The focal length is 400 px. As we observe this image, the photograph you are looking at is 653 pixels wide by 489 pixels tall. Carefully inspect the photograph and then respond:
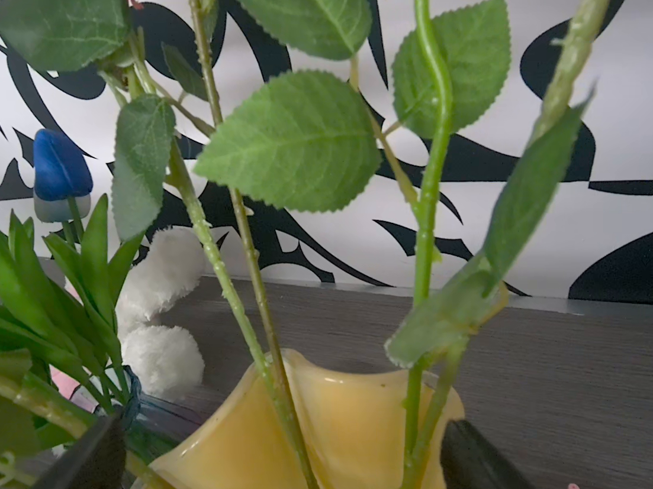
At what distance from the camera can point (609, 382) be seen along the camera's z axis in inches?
14.73

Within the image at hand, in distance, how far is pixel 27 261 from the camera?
24.9 centimetres

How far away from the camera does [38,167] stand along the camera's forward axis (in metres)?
0.23

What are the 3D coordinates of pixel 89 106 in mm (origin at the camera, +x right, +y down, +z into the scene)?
(-295, -161, 461)

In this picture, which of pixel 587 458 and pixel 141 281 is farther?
pixel 141 281

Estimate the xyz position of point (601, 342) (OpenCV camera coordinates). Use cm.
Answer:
(25.5, 8.3, 39.8)

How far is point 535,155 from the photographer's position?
0.308ft

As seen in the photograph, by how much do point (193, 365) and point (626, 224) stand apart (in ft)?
1.40

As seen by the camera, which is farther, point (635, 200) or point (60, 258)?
point (635, 200)

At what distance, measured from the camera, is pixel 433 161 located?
11.5cm

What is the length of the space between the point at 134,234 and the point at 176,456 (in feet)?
0.28

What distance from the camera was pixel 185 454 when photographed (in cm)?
16.2

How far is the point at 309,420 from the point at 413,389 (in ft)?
0.17

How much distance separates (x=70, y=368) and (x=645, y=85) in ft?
1.48

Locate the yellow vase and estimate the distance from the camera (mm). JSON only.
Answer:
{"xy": [367, 434], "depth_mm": 179}

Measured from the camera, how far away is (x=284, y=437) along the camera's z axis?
184 millimetres

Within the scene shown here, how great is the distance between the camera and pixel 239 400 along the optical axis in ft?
0.56

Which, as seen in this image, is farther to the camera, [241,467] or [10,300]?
[10,300]

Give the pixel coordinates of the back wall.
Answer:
[611, 38]
